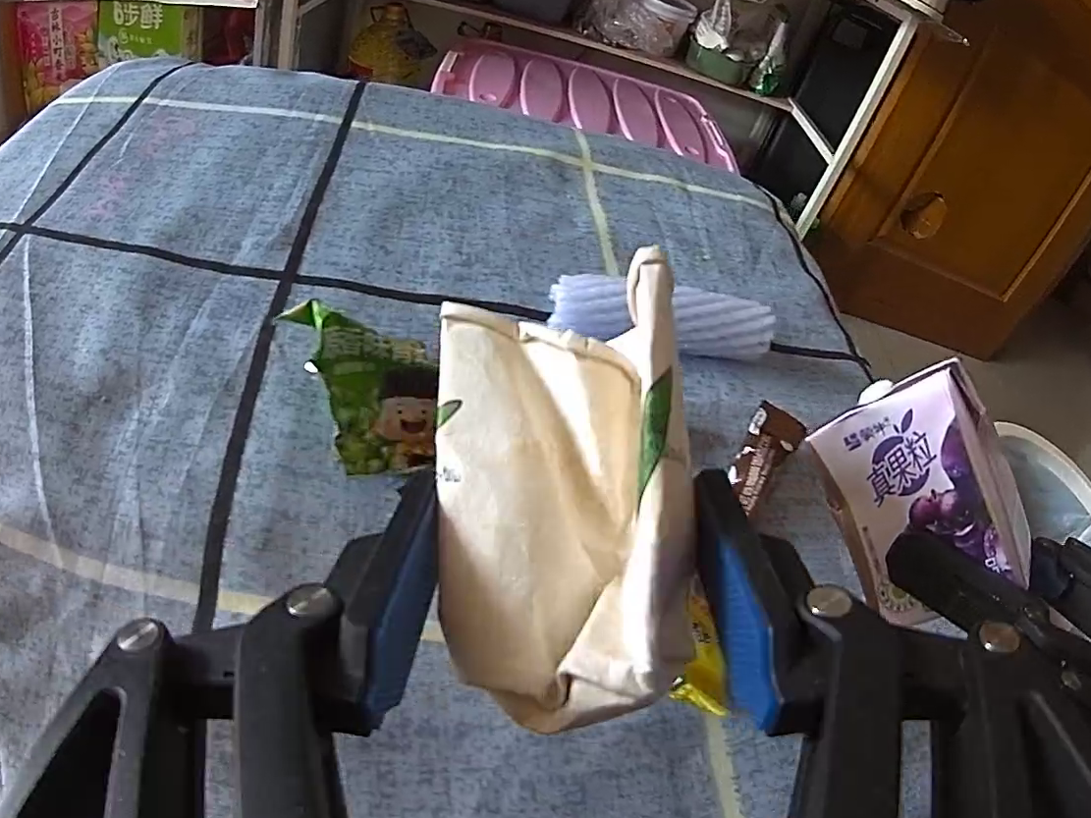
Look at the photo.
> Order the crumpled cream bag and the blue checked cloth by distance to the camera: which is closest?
crumpled cream bag
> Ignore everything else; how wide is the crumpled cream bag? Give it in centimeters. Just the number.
4.5
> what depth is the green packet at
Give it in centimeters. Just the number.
20.9
